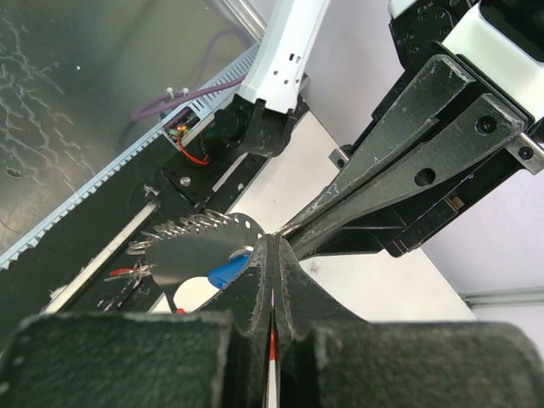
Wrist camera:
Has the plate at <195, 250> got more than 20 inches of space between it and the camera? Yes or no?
No
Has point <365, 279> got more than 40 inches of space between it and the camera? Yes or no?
No
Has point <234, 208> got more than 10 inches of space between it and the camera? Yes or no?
Yes
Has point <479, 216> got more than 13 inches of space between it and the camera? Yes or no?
Yes
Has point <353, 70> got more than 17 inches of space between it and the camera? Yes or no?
Yes
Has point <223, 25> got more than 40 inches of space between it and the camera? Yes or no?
No
